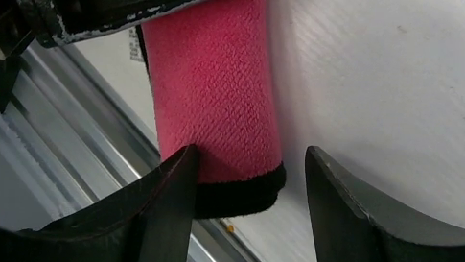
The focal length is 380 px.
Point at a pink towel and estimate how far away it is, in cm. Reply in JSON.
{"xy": [206, 50], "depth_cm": 14.6}
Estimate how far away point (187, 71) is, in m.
0.148
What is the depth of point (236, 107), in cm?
14.8
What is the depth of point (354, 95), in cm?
15.3
